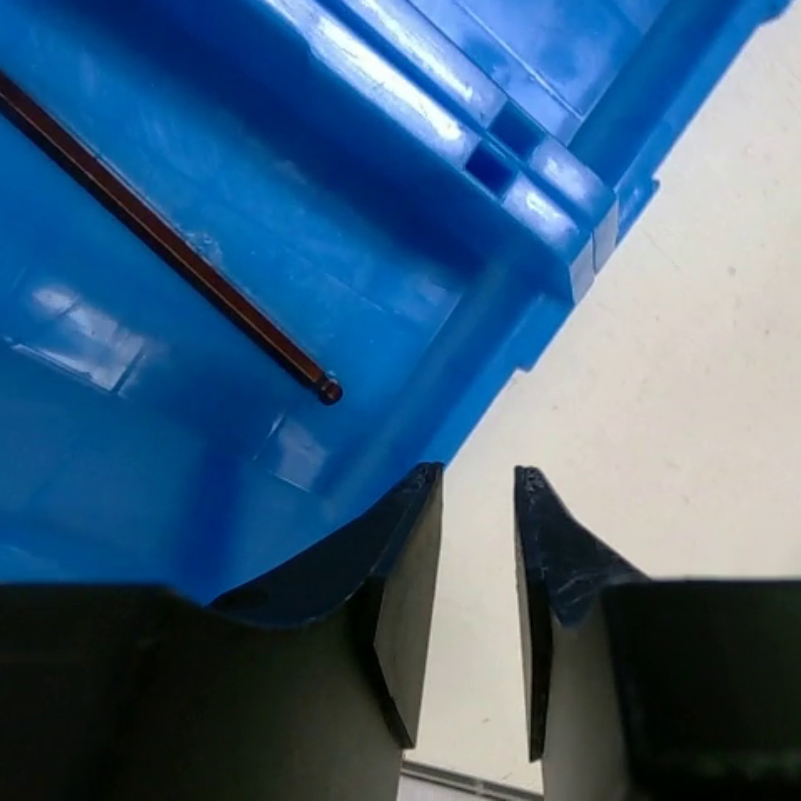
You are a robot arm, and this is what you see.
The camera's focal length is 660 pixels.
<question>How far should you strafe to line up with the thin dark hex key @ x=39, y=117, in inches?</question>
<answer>Approximately 5.8 inches left.</answer>
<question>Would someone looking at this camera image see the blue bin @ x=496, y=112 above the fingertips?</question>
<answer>Yes.</answer>
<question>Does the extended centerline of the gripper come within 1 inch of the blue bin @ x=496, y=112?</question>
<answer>No</answer>
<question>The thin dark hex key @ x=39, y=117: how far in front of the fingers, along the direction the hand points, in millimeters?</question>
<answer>That'd be 127 millimeters.</answer>
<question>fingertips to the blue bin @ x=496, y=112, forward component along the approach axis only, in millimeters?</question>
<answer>Looks like 70 millimeters.</answer>
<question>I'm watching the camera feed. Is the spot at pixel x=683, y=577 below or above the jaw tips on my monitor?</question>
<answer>In the image, the spot at pixel x=683, y=577 is below the jaw tips.</answer>
